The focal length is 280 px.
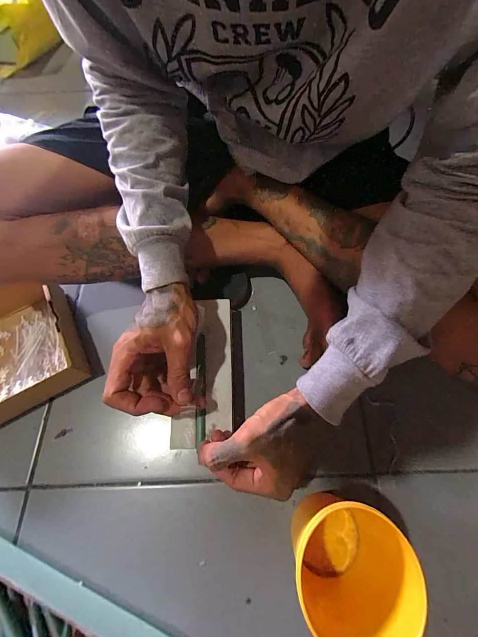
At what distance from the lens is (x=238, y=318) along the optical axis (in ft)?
1.40

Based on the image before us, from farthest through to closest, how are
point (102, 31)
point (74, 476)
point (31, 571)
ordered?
1. point (74, 476)
2. point (31, 571)
3. point (102, 31)

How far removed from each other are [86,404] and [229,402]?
0.20 metres

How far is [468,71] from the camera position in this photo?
17.3 centimetres

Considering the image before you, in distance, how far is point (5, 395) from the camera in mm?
393

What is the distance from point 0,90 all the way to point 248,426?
3.222 ft

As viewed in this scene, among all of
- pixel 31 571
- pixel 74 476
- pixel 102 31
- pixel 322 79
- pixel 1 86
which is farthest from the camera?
pixel 1 86

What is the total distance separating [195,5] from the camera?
20.2 cm

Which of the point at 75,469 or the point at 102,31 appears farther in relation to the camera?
the point at 75,469

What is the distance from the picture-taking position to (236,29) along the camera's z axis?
0.21 meters

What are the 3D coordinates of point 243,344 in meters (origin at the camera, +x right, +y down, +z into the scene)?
(0.007, 0.036, 0.412)

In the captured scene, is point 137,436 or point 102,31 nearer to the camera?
point 102,31

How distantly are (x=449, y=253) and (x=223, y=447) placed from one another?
0.25 metres

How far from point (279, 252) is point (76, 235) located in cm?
25.2

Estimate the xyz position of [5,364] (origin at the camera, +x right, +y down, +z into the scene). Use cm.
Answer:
(-31.9, 6.2, 40.9)

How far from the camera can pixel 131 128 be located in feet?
0.97

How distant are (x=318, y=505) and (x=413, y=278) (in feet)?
0.88

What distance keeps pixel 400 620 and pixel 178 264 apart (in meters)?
0.34

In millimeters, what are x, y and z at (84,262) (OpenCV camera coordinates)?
(-183, -68, 344)

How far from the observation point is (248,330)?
1.376 ft

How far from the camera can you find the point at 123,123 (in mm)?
296

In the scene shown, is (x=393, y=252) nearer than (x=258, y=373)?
Yes

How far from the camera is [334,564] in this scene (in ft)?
0.99
